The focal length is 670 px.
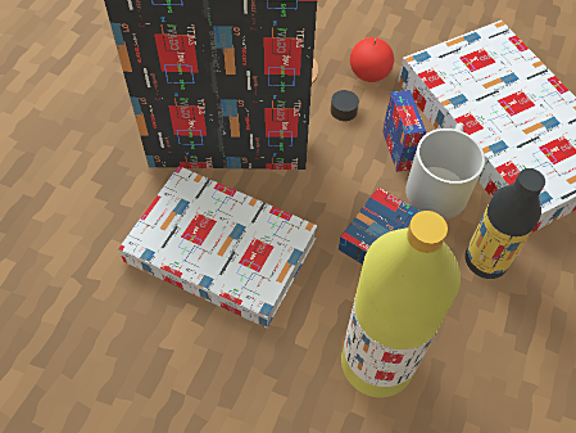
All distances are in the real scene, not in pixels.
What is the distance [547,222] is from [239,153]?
1.395ft

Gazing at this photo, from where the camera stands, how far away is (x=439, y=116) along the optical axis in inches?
37.67

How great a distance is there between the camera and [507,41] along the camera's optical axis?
100.5 cm

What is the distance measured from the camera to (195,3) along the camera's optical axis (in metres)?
0.688

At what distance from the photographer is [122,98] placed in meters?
0.998

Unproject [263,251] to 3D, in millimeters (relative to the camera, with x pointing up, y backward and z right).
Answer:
(-42, -831, -30)

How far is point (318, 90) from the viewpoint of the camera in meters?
1.015

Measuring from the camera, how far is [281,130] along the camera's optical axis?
863 mm

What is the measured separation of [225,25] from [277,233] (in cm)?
26.5

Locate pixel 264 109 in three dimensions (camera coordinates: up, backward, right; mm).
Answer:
(131, -828, -28)

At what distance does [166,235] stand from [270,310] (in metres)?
0.162

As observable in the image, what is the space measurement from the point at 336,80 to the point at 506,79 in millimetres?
253

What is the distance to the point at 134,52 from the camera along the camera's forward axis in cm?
74.8

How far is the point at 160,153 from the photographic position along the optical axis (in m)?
0.907

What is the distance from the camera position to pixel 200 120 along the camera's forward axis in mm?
847

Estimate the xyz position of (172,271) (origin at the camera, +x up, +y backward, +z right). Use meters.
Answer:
(-0.066, -0.815, -0.137)

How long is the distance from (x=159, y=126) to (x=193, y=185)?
86 mm
